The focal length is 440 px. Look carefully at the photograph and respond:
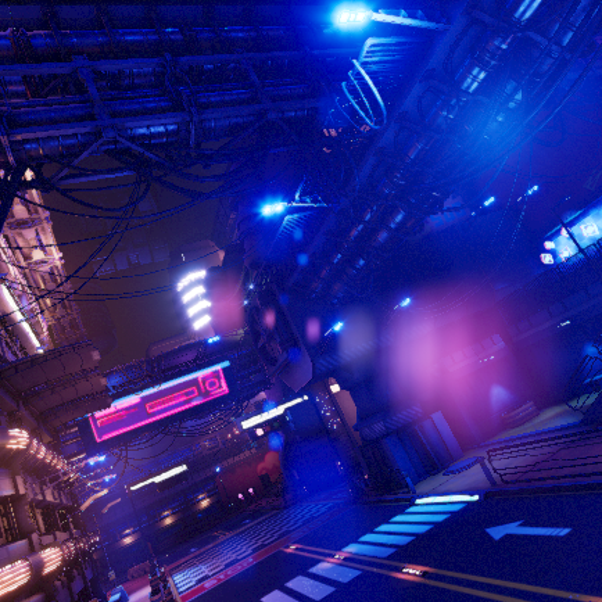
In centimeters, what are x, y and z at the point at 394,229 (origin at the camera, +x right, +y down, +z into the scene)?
(397, -299, 1924)

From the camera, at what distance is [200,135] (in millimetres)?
14181

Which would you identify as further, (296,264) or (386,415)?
(386,415)

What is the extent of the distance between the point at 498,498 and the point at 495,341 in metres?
15.2

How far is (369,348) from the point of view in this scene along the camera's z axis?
25653 mm

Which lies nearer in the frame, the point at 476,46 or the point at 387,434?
the point at 476,46

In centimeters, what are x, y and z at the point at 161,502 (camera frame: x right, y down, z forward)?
(-1819, 2639, 5604)

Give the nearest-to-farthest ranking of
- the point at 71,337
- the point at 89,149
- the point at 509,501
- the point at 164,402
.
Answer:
1. the point at 89,149
2. the point at 509,501
3. the point at 164,402
4. the point at 71,337

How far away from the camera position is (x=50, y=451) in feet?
70.7

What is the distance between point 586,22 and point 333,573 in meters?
17.7

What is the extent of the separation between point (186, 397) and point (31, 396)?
17882 mm

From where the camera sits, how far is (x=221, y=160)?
14.1 m

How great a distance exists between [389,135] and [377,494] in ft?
60.8

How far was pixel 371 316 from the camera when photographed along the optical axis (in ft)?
85.5

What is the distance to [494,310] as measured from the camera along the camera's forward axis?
3245cm

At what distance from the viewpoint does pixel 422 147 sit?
15.4m

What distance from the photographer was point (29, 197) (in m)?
26.8

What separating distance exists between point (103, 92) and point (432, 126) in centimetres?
1068

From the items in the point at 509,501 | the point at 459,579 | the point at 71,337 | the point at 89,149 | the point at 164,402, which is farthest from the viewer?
the point at 71,337

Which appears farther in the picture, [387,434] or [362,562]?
[387,434]

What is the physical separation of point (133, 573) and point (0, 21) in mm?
40415

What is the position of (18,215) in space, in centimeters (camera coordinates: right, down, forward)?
(-1737, -518, 2710)

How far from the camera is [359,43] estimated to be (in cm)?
1738
